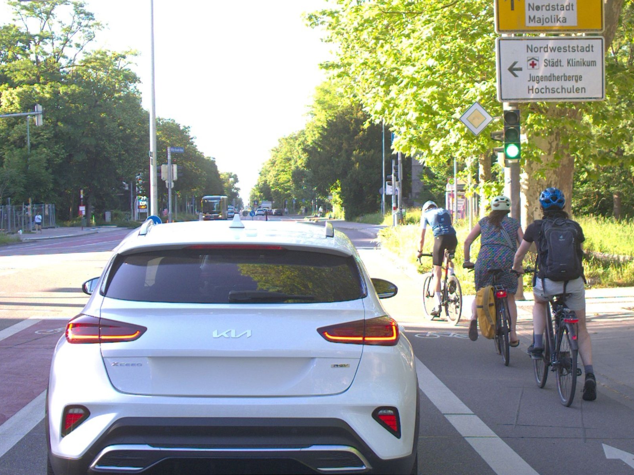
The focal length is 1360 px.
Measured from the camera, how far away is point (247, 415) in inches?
236

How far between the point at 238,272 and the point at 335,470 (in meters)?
1.05

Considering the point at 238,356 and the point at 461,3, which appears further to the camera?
the point at 461,3

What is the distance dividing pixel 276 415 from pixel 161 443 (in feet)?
1.94

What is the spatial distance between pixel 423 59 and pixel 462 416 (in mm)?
17459

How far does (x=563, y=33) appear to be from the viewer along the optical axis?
874 inches

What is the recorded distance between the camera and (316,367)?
6.08 meters

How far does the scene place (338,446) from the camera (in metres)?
6.03

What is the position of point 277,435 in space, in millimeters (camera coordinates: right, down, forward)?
(-176, 872, 6021)

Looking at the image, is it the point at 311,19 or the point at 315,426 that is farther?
the point at 311,19

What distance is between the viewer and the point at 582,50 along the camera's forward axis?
73.0 feet

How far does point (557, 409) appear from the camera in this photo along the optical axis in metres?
10.9

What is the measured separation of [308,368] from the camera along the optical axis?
6.10 meters

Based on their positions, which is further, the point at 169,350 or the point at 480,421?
the point at 480,421

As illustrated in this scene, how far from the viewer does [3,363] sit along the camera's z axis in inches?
534

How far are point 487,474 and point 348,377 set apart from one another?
2.41 metres

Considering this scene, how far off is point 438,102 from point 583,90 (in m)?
2.72

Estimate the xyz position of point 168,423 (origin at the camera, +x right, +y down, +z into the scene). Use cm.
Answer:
(-66, 82, 603)

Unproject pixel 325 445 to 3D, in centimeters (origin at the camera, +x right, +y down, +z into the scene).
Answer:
(4, 92, 606)

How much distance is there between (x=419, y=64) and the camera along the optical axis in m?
27.2

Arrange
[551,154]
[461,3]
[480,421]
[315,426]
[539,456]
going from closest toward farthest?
1. [315,426]
2. [539,456]
3. [480,421]
4. [551,154]
5. [461,3]

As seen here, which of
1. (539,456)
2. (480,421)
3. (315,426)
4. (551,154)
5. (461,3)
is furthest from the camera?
(461,3)

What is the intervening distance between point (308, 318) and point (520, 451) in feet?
11.3
